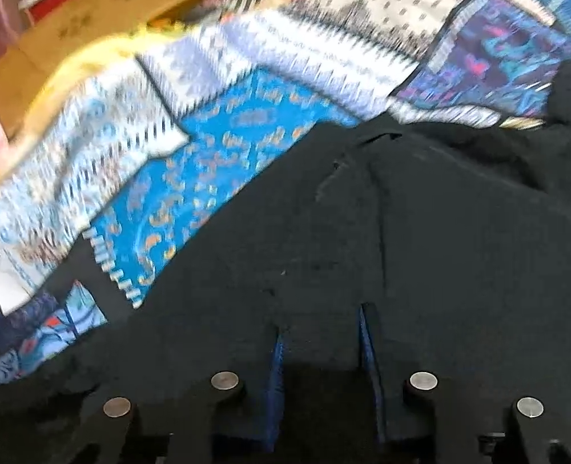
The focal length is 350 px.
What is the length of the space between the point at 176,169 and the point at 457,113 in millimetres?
238

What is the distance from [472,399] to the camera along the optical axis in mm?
65

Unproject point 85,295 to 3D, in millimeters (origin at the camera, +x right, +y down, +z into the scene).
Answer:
(-159, 50, 245)

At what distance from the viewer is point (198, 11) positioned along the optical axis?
0.57m

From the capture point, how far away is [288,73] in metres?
0.34

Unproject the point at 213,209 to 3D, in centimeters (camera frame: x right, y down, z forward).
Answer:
(-5.3, -1.6, 25.7)

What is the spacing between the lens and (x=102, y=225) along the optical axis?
26.4 cm

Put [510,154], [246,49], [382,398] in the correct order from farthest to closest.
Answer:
[246,49] > [510,154] > [382,398]

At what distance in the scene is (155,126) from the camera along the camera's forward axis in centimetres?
30.7

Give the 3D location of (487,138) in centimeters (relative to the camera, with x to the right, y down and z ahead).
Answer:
(12.4, -5.8, 18.8)

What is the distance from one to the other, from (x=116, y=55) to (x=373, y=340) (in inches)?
13.62

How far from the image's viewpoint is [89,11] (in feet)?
1.67

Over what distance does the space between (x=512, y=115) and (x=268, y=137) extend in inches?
8.08

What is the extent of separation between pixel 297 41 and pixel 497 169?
0.29 m

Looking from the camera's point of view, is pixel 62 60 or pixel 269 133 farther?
pixel 62 60

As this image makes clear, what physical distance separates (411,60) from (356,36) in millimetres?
74

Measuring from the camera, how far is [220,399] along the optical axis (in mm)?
72

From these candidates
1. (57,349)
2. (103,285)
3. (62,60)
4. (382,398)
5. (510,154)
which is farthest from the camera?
(62,60)

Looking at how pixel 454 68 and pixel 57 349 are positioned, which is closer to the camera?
pixel 57 349

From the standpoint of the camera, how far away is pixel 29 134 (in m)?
0.26

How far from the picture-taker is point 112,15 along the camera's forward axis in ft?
1.60

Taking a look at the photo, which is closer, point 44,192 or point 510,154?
point 510,154

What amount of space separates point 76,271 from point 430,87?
0.37m
